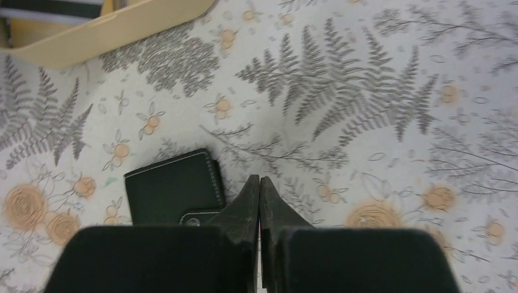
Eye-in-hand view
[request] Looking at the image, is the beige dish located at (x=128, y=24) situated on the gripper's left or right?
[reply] Left.
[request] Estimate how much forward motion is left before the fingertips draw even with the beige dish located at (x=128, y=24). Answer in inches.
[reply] 4.6 inches.
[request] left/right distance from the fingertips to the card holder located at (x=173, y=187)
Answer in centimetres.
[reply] 6.5 centimetres to the left.
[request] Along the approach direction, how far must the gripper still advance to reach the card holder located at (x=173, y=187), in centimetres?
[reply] 2.2 centimetres.
